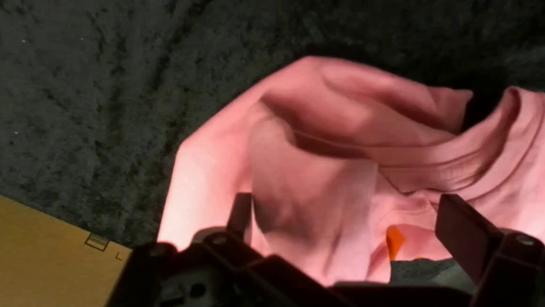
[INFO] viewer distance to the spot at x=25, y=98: 20.0 cm
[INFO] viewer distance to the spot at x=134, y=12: 16.8 cm
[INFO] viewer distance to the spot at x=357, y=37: 16.7 cm
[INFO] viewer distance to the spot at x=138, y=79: 18.8 cm
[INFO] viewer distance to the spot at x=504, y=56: 16.8 cm
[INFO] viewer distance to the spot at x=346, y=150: 16.0 cm
